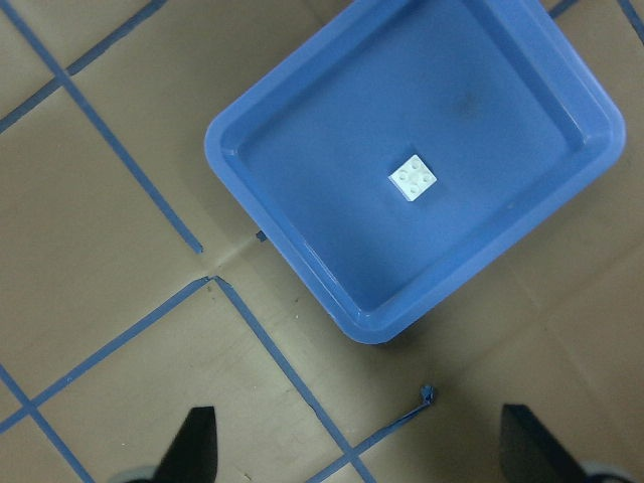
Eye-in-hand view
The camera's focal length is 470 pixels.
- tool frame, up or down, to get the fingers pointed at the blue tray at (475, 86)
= up
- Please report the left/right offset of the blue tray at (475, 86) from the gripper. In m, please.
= 0.137 to the right
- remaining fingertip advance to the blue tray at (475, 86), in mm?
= 322
